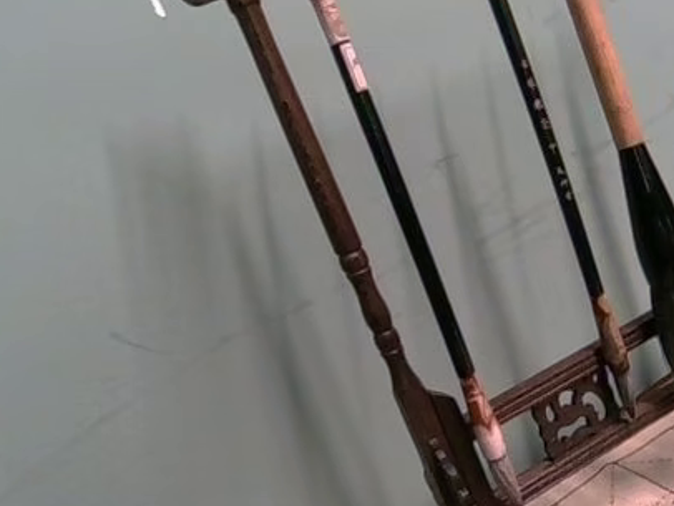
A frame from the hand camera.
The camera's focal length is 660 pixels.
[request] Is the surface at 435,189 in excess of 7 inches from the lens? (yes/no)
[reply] yes
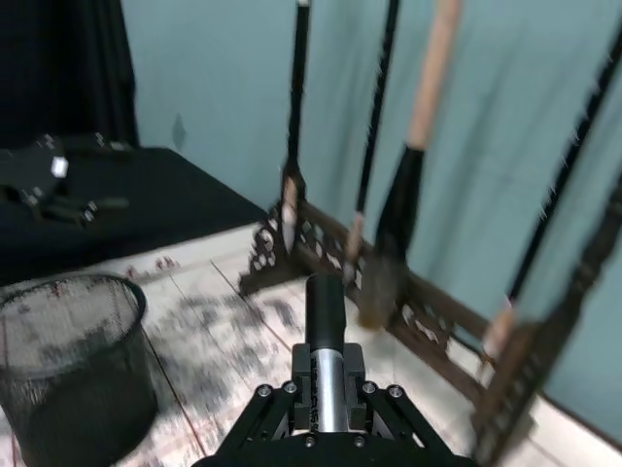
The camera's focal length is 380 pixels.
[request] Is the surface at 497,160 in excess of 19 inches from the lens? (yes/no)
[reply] no
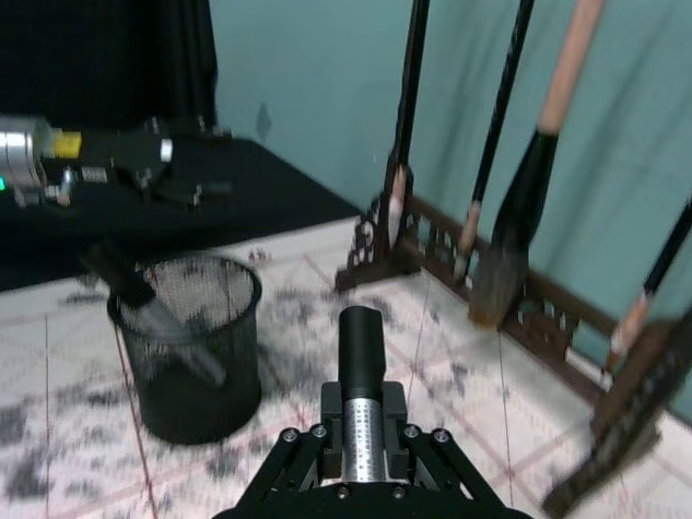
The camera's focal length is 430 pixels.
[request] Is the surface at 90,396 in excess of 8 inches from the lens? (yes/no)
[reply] yes
